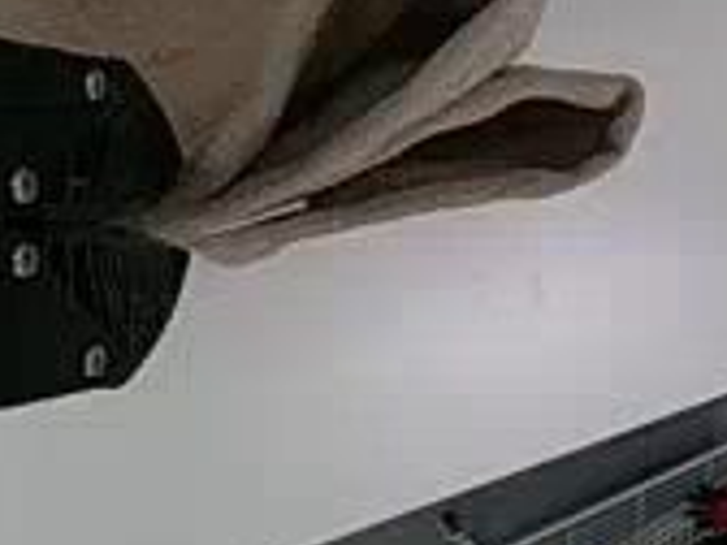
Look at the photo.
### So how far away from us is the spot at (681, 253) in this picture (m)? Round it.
0.50 m

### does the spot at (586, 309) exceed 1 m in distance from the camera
No

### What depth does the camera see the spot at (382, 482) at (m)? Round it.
0.48 m

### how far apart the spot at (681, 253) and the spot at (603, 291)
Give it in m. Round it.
0.05 m

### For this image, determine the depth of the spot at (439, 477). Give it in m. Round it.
0.50 m

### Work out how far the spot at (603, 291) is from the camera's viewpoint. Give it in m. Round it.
0.49 m

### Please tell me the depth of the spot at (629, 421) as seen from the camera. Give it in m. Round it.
0.54 m

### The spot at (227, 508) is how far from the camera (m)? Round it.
0.45 m

